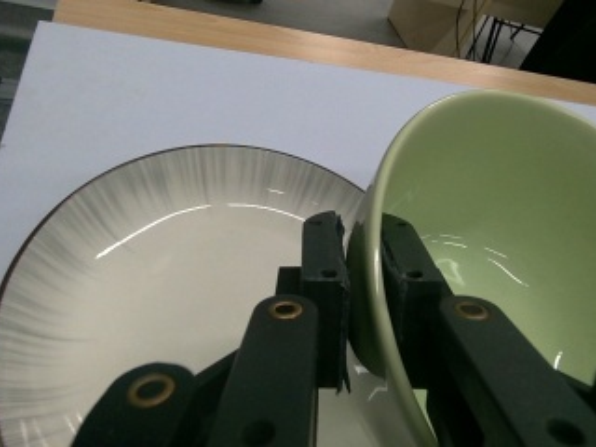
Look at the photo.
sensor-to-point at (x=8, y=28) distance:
118.6 centimeters
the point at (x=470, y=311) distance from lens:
6.8 centimeters
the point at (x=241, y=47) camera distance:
37.1 centimeters
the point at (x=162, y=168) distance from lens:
20.1 centimeters
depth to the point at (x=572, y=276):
12.6 centimeters
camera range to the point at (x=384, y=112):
33.4 centimeters
